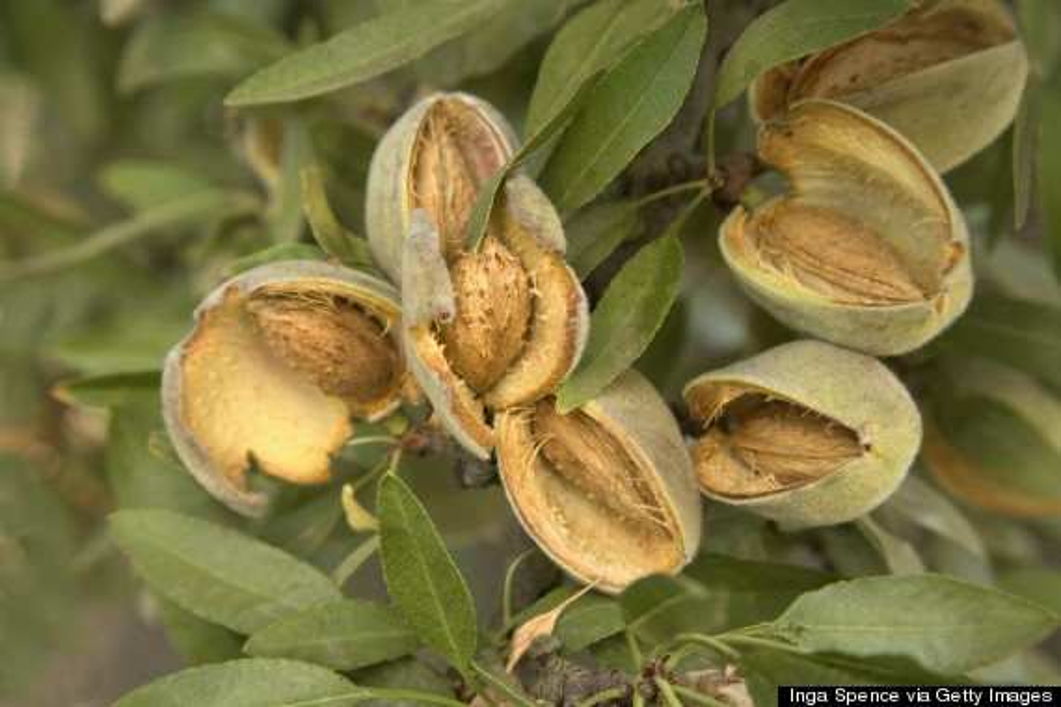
In this image, the depth of the green leaf at (x=218, y=570) is roughly 337 millimetres.
The fuzzy almond husk at (x=492, y=313) sits 311 millimetres from the camera.
Pixel (x=514, y=449) appears at a camera distance of 318 millimetres.
